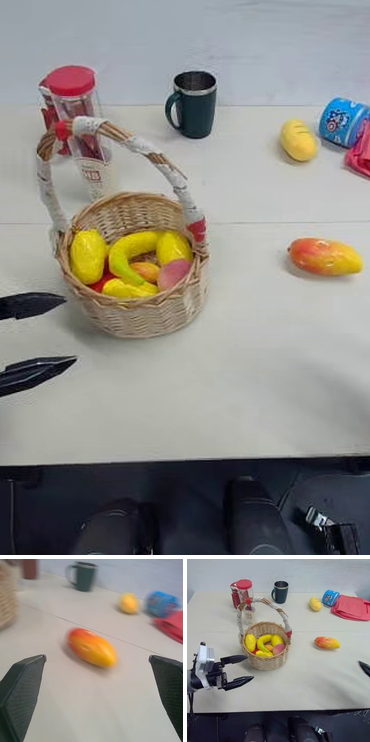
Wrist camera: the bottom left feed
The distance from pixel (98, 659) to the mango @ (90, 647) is 0.9 in.
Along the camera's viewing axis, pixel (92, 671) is 10.6 in out.
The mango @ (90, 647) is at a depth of 9.9 in.
